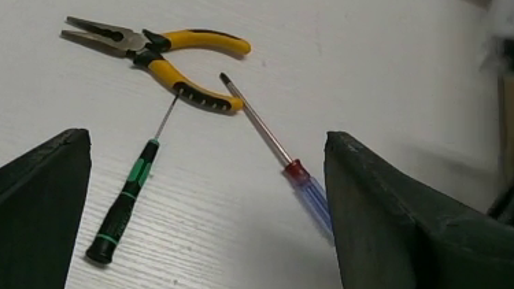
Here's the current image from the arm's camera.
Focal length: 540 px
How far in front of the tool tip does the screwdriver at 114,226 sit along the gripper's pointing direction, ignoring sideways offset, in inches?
The screwdriver at 114,226 is 3.0 inches ahead.
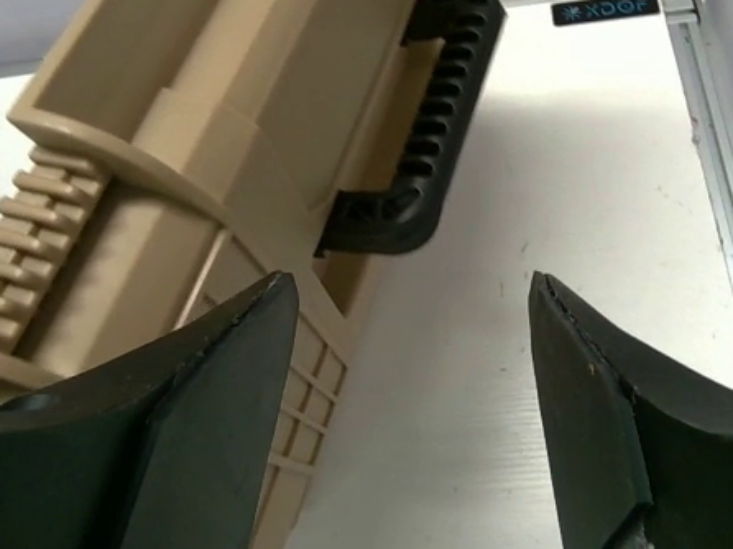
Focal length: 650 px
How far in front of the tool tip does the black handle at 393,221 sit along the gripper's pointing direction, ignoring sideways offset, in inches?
The black handle at 393,221 is 2.4 inches ahead.
